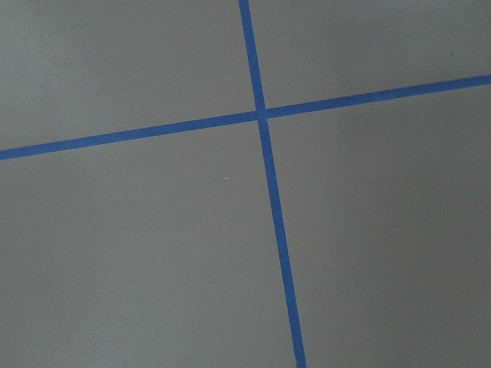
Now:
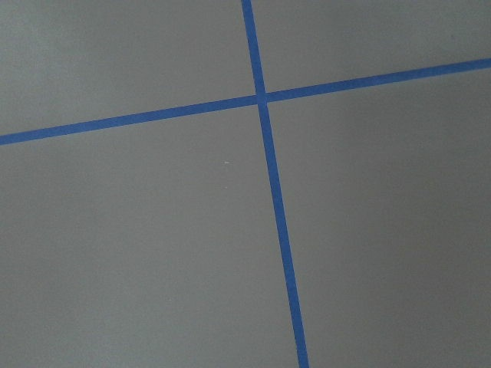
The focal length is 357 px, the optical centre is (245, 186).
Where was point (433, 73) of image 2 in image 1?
[433, 89]
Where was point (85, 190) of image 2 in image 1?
[84, 206]
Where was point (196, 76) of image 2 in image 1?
[195, 91]
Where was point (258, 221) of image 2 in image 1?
[258, 237]
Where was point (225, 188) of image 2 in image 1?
[225, 204]
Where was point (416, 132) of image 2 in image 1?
[416, 148]
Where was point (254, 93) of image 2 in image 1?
[254, 109]
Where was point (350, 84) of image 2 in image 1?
[350, 101]
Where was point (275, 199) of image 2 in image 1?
[275, 215]
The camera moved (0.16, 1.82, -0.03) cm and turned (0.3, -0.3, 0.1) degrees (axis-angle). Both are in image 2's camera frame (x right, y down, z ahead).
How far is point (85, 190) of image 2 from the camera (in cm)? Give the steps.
Same point in image 1: (84, 206)
Lens distortion: small
With the camera's turn undone = (84, 206) rotated by (-0.3, 0.3, -0.1) degrees = (86, 208)
Shift in y = 208 - 190 = 18 px
Pixels from centre = 208 - 186 = 22 px
Depth = (focal length * move down - pixels from centre * move ahead) / shift = (357 * 1.82 - 22 * (-0.03)) / 18 = (649.74 - (-0.66)) / 18 = 650.4 / 18 = 36.1 cm
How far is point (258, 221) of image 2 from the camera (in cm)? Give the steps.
Same point in image 1: (258, 237)
Lens distortion: small
With the camera's turn undone = (258, 237) rotated by (-0.3, 0.3, -0.1) degrees = (260, 239)
Shift in y = 239 - 221 = 18 px
Pixels from centre = 239 - 186 = 53 px
Depth = (focal length * move down - pixels from centre * move ahead) / shift = (357 * 1.82 - 53 * (-0.03)) / 18 = (649.74 - (-1.59)) / 18 = 651.33 / 18 = 36.2 cm
